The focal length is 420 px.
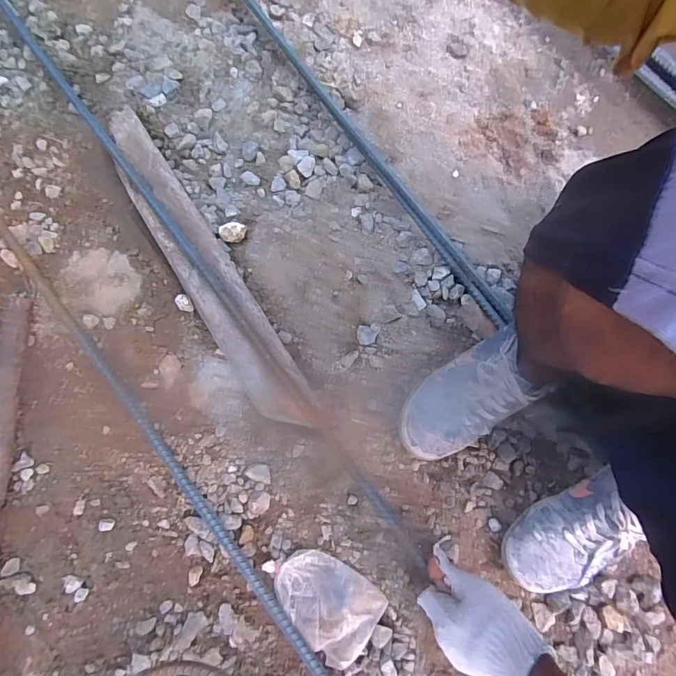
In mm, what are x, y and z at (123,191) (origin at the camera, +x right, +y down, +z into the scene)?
(-353, -241, 692)

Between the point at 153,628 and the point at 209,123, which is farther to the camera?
the point at 209,123

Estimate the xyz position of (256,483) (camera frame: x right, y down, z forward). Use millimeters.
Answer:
(-110, 197, 570)

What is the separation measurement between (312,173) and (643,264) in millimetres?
615

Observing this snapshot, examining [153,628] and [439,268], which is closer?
[153,628]

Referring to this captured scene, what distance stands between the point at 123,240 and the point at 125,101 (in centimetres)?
26.3

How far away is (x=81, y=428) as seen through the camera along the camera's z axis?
578 millimetres

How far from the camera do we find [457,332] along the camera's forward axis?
0.631 meters

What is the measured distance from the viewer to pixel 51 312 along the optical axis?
2.031 ft

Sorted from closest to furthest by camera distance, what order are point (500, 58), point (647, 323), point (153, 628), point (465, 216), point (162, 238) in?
1. point (647, 323)
2. point (153, 628)
3. point (162, 238)
4. point (465, 216)
5. point (500, 58)

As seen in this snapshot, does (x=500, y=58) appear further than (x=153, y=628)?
Yes

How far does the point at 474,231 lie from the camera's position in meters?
0.679

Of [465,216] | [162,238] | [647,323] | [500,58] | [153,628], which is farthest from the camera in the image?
[500,58]

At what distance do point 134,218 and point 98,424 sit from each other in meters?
0.321

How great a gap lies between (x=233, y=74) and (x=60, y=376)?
0.575 meters

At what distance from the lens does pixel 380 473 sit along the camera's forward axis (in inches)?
22.97

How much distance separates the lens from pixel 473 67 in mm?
751

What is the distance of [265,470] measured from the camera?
0.570 m

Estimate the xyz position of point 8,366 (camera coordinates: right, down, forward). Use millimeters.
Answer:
(-438, 38, 559)

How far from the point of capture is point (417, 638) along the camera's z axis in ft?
1.732

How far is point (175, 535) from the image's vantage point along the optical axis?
54.9 cm

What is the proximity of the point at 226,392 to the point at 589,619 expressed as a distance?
0.556 metres

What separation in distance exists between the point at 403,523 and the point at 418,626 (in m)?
0.123
